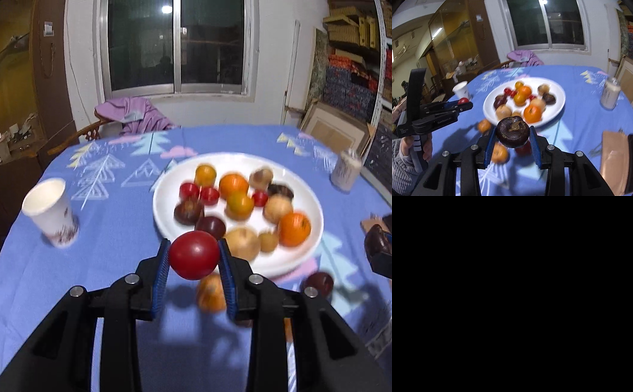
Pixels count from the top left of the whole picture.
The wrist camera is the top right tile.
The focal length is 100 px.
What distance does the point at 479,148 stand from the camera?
73mm

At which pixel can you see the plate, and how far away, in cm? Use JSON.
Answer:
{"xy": [559, 98], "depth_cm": 27.7}

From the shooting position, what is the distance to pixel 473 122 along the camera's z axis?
0.311m

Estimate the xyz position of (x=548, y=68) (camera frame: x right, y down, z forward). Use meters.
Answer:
(0.208, -0.170, 0.527)

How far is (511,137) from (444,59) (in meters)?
2.063

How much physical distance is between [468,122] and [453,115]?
0.589 ft

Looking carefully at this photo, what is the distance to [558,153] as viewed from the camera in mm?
65

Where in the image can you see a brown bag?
[614,162]

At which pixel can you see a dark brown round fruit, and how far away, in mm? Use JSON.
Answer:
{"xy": [513, 133], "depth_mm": 110}

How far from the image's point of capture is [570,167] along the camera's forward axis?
0.187 ft

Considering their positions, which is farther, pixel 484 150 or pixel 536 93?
pixel 536 93

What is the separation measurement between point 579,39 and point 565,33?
0.706ft

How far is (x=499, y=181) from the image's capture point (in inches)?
5.65

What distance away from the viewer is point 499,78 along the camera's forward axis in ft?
1.905

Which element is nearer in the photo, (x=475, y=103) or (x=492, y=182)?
(x=492, y=182)

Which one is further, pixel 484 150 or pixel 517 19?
pixel 517 19

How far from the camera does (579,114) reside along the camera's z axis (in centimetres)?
23.5

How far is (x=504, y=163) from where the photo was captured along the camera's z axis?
0.178 meters

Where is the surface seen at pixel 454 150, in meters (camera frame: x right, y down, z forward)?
(-0.170, 0.149, 0.221)

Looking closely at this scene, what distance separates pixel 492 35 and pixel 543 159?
1.619 meters
